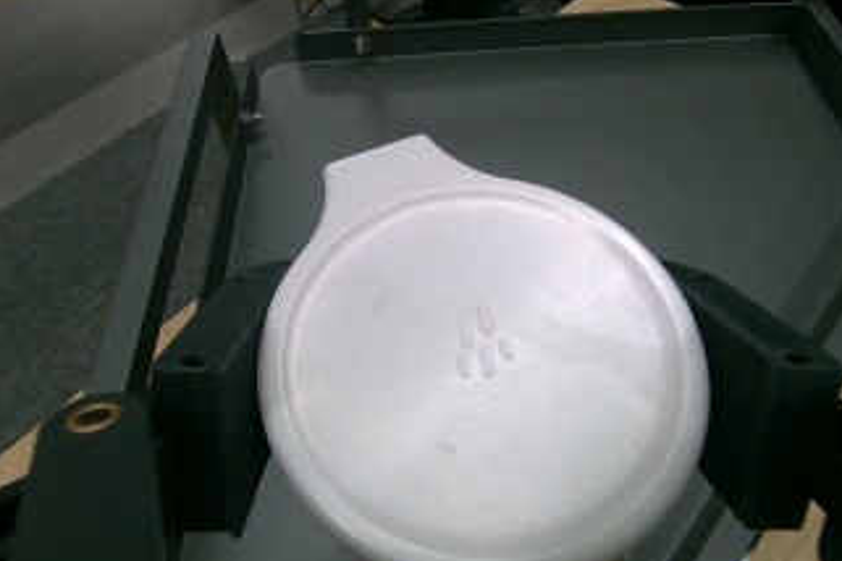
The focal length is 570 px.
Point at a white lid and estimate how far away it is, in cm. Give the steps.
Location: (483, 386)
Opposite edges: (275, 299), (692, 471)
Size in the image = sqrt((692 - 275)^2 + (471 - 299)^2) = 451 px
Physical size ≈ 6.4 cm
Distance = focal length * physical size / size in the image = 570 * 6.4 / 451 = 8.1 cm
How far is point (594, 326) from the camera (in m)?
0.09
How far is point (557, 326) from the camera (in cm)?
8.5
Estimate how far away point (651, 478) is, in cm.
7.3
